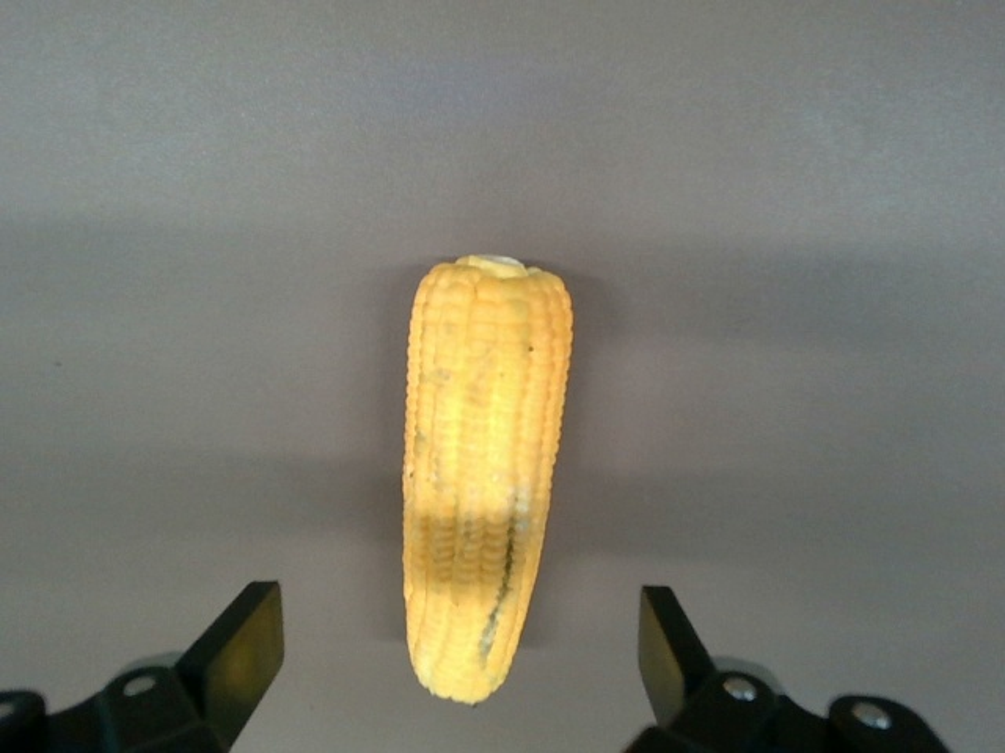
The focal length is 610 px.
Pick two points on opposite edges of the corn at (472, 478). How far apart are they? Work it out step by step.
True size ~ 4.7 cm
Edge pixels: (402, 471), (550, 487)
Size in pixels = sqrt((550 - 402)**2 + (487 - 471)**2) = 149 px
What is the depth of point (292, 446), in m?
0.23
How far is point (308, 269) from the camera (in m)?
0.21
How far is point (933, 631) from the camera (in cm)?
24.6
